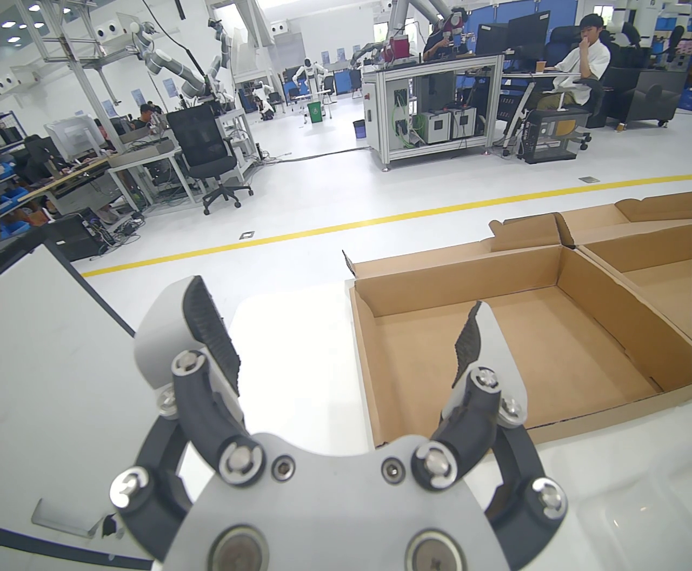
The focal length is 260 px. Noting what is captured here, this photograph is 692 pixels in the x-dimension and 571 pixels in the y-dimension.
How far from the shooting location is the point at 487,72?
2393mm

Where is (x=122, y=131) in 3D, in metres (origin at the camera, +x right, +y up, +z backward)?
(-3.000, 2.199, -3.390)

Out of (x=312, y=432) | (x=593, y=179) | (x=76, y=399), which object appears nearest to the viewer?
(x=312, y=432)

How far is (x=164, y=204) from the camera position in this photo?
336.8 cm

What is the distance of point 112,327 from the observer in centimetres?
49.4

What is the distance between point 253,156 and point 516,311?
4.180 meters

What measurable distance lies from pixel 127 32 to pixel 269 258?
346.0cm

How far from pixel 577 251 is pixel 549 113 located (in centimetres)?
297.1

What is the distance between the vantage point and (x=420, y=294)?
392 mm

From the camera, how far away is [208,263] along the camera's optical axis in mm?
2028

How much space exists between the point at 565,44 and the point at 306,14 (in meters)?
4.584

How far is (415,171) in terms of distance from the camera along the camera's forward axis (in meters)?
2.668

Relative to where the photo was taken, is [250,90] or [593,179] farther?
[250,90]

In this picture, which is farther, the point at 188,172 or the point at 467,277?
the point at 188,172

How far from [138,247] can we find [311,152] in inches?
104.59

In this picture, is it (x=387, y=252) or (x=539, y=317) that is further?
(x=387, y=252)

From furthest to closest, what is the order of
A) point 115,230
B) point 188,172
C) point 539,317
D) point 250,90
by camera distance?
point 250,90 > point 115,230 > point 188,172 > point 539,317

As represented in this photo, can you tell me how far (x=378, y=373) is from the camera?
0.919 feet

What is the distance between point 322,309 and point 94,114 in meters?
4.865

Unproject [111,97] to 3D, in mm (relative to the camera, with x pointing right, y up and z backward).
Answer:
(-3022, 2560, -3154)

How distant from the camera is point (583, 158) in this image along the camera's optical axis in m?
2.372

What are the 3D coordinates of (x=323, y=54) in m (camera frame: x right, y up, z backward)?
(-0.290, 4.696, -4.960)

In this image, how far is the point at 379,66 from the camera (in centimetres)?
253.3
